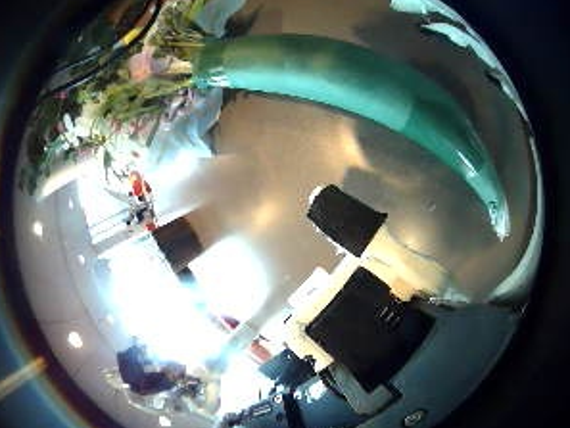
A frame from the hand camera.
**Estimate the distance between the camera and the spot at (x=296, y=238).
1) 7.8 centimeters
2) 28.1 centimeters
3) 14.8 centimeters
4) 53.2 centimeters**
3

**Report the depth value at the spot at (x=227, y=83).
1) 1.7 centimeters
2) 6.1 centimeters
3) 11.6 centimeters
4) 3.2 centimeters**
2

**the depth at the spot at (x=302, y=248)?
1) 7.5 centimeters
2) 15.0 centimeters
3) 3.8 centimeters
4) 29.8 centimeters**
2

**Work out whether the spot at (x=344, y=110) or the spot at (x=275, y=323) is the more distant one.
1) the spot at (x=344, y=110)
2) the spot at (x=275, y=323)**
2

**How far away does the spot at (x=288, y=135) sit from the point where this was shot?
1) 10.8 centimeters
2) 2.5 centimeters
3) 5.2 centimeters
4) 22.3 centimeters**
1

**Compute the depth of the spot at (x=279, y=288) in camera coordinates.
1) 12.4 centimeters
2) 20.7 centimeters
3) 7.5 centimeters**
2

